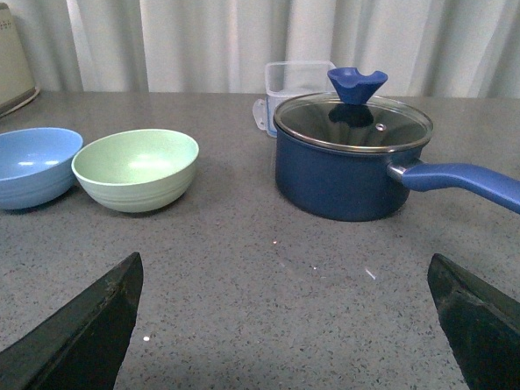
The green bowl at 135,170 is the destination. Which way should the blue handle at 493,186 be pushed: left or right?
left
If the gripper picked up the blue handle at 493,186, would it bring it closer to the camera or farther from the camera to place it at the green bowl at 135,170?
farther
